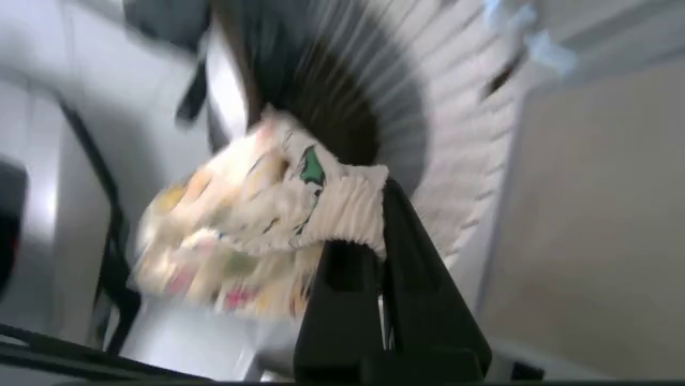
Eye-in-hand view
**Which is further off, pixel (72, 196) or pixel (648, 209)?**
Pixel (648, 209)

**Estimate, in the real 3D scene, the distance from pixel (485, 248) to pixel (443, 220).**
64.6 cm

**What distance separates pixel (403, 26) from the camera?**
50.9 cm

**How much farther than pixel (443, 220) is pixel (485, 248) from the camera?**
56.5 cm

